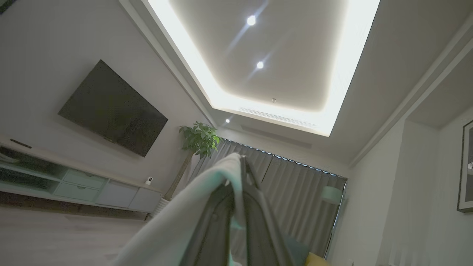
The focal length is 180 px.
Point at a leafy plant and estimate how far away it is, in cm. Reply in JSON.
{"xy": [199, 138], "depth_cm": 346.4}
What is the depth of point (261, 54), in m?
2.23
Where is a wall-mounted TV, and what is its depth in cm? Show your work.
Location: (112, 109)
Edges: (78, 86), (152, 143)
Apparent size = √((152 - 78)² + (143 - 86)²) = 93 px
Physical size ≈ 118.3 cm
Depth = focal length × physical size / apparent size = 180 × 118.3 / 93 = 229.0 cm
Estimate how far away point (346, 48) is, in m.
1.68
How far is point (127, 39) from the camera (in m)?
2.16
